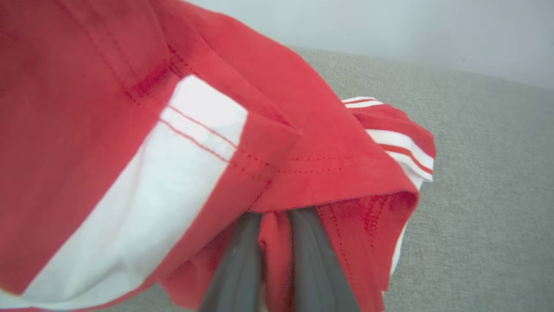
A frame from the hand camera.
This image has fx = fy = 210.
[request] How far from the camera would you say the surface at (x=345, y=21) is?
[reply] 35.1 cm
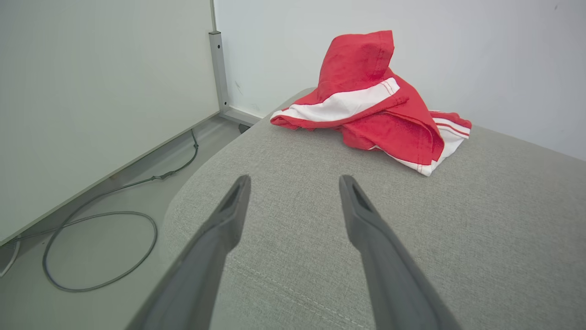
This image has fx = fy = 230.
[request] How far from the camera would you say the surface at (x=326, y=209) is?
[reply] 26.1 cm
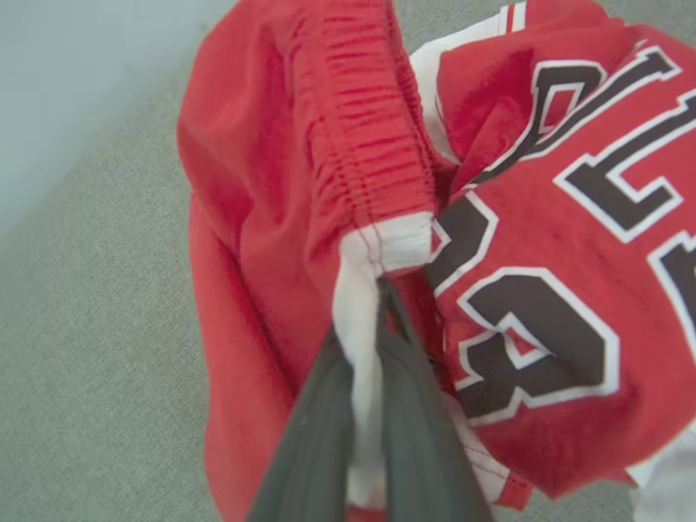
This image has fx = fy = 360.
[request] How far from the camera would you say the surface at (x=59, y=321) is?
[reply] 22.3 cm
